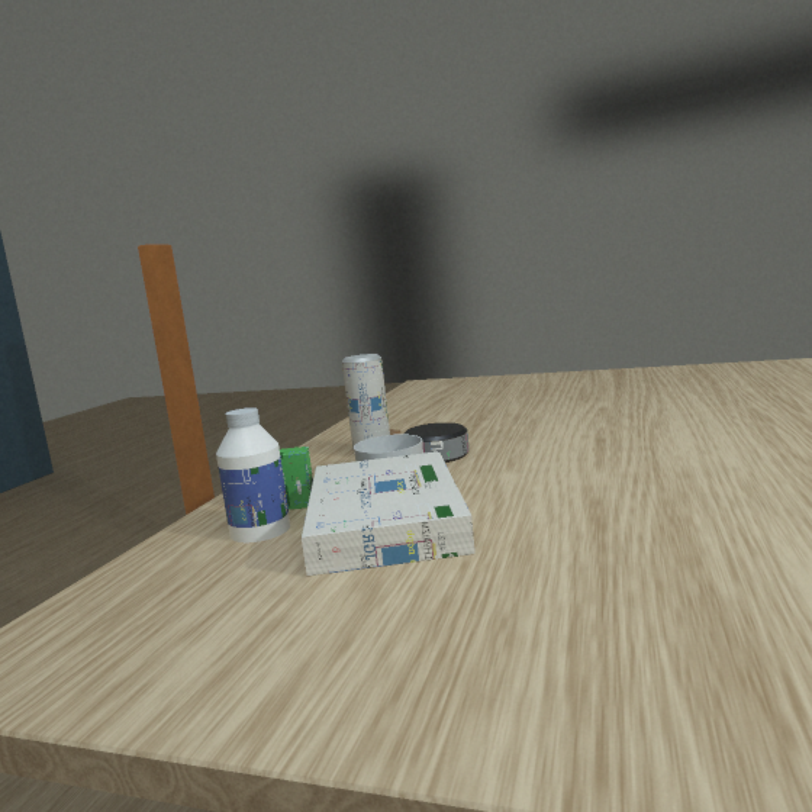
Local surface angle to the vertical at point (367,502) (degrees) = 90
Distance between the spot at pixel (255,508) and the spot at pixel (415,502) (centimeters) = 15.4
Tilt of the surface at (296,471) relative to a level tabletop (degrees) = 90
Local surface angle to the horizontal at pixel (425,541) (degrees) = 90
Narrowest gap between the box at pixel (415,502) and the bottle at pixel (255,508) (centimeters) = 2.5
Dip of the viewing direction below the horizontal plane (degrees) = 11
